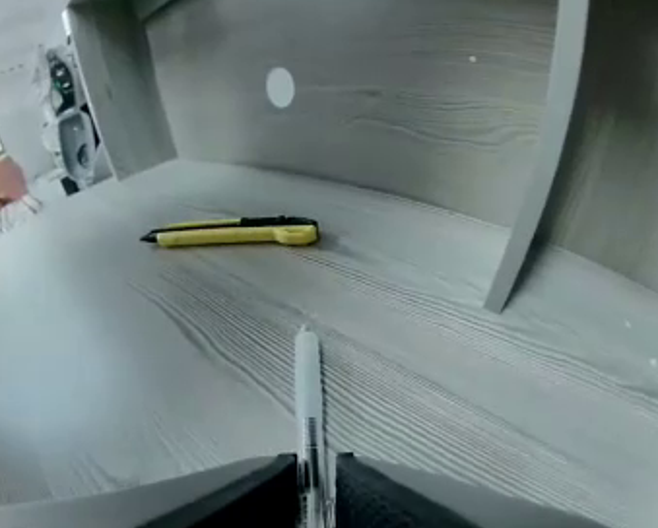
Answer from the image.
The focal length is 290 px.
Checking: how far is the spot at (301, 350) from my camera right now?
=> The spot at (301, 350) sits about 14.7cm away.
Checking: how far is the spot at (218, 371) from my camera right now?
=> The spot at (218, 371) sits about 13.8cm away.
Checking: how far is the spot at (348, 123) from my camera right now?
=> The spot at (348, 123) sits about 32.1cm away.
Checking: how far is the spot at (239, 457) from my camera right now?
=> The spot at (239, 457) sits about 10.2cm away.
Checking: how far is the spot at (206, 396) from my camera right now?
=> The spot at (206, 396) sits about 12.6cm away.
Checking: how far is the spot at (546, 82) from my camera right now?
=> The spot at (546, 82) sits about 18.7cm away.
